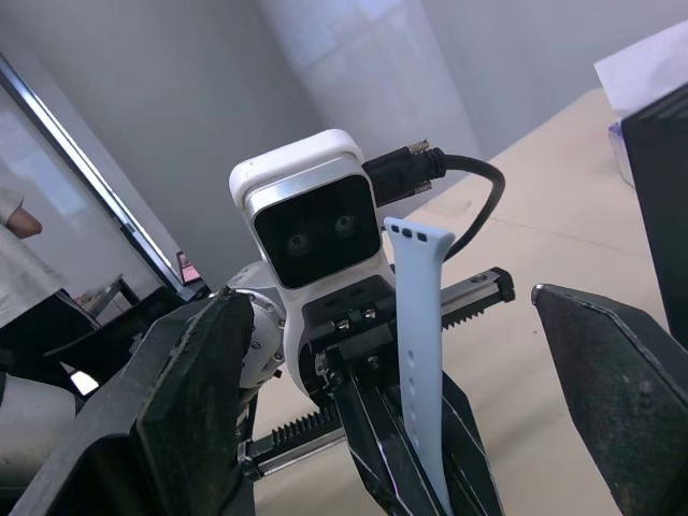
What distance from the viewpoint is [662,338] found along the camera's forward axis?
0.219 ft

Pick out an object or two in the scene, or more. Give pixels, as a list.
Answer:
- pale strap [414,354]

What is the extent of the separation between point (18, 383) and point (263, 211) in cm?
23.7

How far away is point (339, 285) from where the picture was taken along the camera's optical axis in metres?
0.17

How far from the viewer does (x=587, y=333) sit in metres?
0.08

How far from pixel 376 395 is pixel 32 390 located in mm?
244

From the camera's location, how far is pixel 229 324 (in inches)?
3.45

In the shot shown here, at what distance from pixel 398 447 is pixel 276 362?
0.13 m

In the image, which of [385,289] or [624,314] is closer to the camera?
[624,314]

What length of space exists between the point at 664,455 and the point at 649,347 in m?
0.01

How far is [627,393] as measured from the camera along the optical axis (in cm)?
6.7

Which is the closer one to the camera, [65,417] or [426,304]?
[426,304]

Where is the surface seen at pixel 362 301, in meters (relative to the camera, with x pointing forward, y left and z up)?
(0.164, -0.007, -0.018)

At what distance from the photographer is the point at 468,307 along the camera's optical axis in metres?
0.16

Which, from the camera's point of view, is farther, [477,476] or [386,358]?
[386,358]

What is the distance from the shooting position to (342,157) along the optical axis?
144mm

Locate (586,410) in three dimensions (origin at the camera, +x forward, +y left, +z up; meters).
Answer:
(0.079, -0.046, -0.029)

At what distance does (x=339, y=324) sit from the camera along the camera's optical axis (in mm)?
158
